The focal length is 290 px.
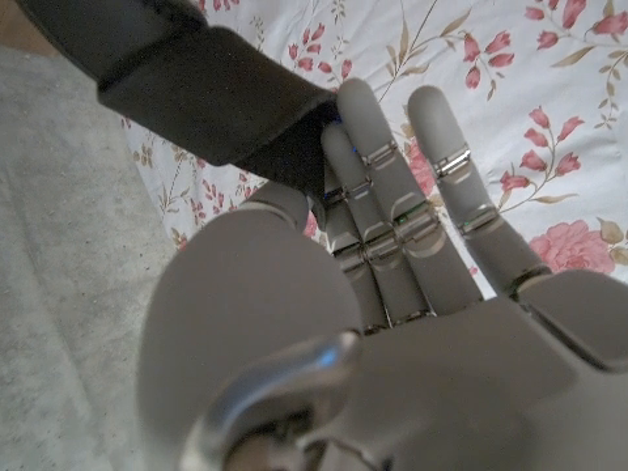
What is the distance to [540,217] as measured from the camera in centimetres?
29.1

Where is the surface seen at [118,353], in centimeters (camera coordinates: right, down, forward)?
(-41.8, 23.9, 68.9)

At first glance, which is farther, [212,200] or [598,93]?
[212,200]

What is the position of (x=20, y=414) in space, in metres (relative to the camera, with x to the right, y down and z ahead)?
(-0.500, 0.286, 0.568)

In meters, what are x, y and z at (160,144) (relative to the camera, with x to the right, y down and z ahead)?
(-0.318, -0.175, 0.677)

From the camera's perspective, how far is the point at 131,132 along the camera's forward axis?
2.348ft

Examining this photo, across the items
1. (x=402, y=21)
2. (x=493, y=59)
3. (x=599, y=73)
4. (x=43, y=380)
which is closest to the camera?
(x=599, y=73)

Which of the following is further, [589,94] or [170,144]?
[170,144]

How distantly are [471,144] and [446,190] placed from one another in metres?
0.27

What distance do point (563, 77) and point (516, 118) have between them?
0.164ft

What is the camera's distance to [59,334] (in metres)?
0.63

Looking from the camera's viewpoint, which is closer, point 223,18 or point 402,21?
point 402,21

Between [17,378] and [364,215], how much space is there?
74.5 centimetres

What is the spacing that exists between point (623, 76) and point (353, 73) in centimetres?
28.8

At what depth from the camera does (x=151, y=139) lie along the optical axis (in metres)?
0.69

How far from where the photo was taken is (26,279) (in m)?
0.63

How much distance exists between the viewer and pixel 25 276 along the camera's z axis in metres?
0.63

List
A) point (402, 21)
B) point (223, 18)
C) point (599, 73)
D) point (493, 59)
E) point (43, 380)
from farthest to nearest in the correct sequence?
point (43, 380)
point (223, 18)
point (402, 21)
point (493, 59)
point (599, 73)

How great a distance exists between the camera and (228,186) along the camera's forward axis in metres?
0.58

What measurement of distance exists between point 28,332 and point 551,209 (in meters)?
0.86

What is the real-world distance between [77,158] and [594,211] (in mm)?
941

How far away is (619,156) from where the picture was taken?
247mm

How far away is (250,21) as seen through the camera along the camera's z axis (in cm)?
47.6
